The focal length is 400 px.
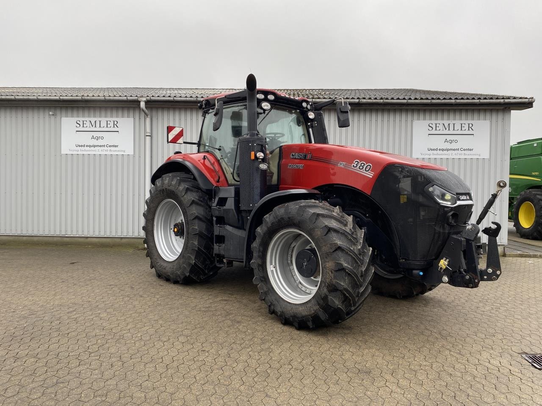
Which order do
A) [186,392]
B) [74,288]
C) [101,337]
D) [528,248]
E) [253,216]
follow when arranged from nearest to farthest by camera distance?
1. [186,392]
2. [101,337]
3. [253,216]
4. [74,288]
5. [528,248]

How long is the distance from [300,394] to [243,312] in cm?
168

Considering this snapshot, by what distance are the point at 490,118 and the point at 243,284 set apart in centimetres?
649

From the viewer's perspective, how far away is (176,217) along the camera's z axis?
591cm

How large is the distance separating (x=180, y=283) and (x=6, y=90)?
8.81m

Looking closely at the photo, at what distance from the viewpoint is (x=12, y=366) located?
2943 mm

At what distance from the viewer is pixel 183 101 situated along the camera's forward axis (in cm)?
845

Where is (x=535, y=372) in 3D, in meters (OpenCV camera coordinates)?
(2.01, 1.29, 3.04)

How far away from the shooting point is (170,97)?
832 centimetres

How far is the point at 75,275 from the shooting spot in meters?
5.84

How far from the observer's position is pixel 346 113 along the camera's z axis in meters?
4.89

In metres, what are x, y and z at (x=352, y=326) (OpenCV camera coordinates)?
(0.79, 1.20, 3.89)

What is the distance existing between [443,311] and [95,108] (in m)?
7.83

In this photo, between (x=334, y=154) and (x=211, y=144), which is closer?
(x=334, y=154)

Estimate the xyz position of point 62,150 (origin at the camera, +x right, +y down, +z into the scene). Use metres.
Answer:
(-4.55, -1.15, 8.73)

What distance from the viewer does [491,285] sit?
5.82 meters

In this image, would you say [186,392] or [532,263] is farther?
[532,263]

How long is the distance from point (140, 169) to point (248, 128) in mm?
4936

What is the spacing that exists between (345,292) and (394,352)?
634 mm

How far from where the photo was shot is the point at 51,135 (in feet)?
28.7

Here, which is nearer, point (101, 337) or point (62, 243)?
point (101, 337)

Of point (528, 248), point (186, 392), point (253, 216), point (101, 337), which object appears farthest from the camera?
point (528, 248)

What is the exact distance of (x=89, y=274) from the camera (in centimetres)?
595
